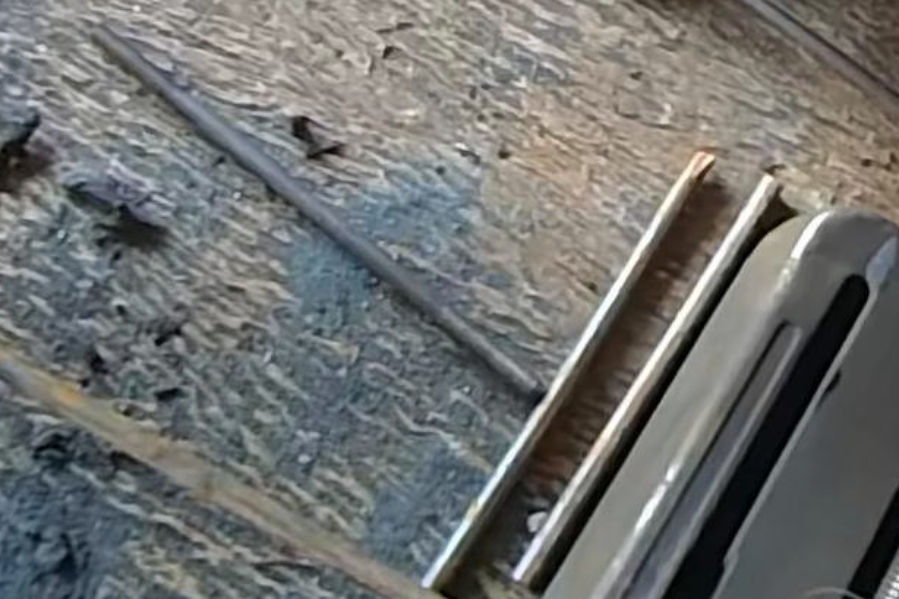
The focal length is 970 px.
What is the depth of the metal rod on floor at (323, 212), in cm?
48.9
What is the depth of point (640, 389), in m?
0.473
